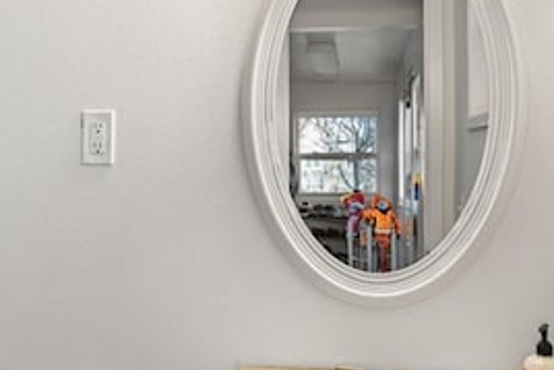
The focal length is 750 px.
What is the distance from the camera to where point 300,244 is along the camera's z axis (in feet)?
5.39

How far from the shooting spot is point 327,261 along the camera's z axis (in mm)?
1637

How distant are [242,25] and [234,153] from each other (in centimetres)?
28

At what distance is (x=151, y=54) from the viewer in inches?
66.7

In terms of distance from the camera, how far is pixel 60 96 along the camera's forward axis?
1731 mm

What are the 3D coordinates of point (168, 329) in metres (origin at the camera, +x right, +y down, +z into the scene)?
(-0.25, 0.33, 1.70)

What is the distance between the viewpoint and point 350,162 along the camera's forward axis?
64.2 inches

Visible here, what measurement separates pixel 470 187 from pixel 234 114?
525 millimetres

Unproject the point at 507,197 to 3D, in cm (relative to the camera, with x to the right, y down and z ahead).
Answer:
(47, 2, 159)

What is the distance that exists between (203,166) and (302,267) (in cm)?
31

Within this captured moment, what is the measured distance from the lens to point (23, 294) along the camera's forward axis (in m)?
1.76

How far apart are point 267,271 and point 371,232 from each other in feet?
0.79

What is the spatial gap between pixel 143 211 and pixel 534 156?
2.78 ft

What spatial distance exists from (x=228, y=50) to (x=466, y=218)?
0.62m

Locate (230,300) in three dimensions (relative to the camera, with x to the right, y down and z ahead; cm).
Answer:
(-11, 26, 168)

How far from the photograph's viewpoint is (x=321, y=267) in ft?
5.36

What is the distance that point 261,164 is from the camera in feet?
5.37

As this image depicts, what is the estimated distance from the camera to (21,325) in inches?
69.3
